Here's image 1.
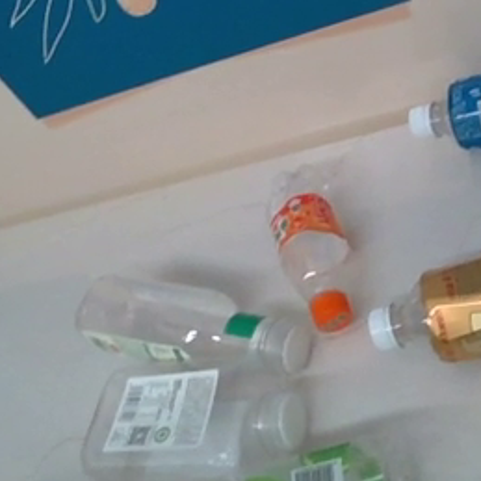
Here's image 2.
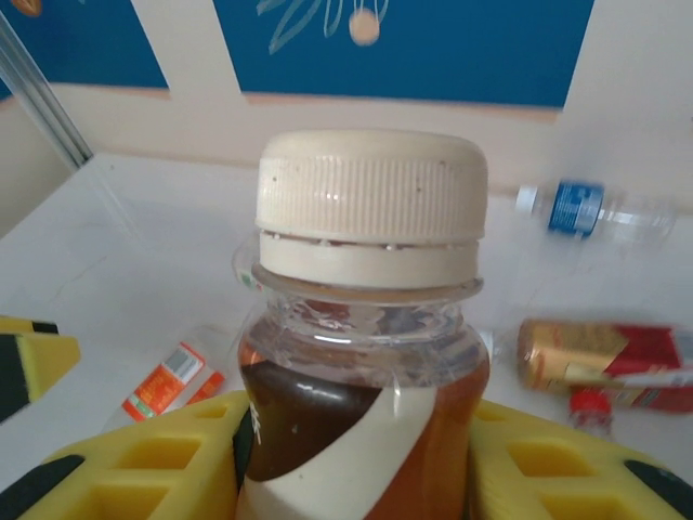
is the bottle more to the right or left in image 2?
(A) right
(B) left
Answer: (A) right
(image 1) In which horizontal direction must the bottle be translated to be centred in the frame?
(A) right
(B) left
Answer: (A) right
